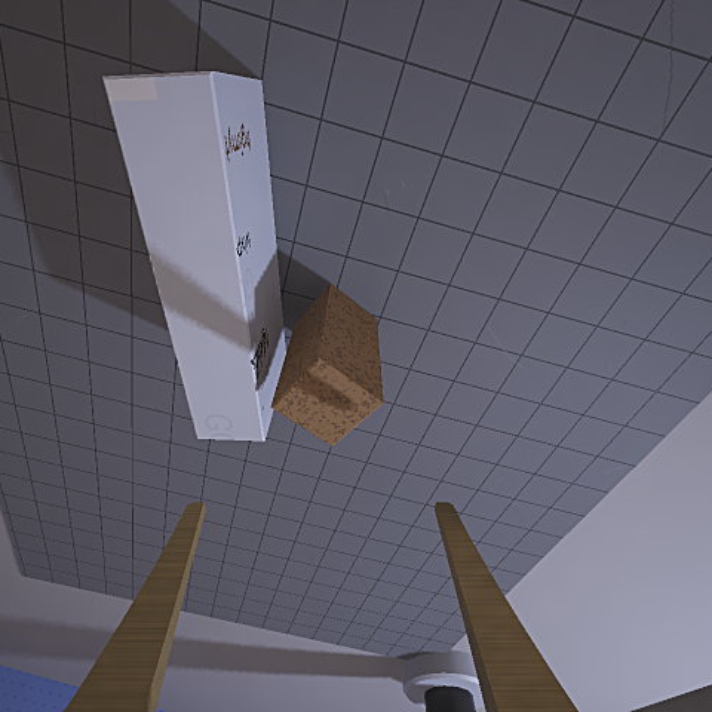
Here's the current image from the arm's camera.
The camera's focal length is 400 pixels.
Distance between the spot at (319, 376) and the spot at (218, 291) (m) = 0.047
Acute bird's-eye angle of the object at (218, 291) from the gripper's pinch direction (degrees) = 88
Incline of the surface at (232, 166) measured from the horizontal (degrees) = 89
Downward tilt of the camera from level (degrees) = 58
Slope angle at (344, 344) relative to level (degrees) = 90
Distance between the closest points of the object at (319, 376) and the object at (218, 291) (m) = 0.006
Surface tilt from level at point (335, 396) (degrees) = 0
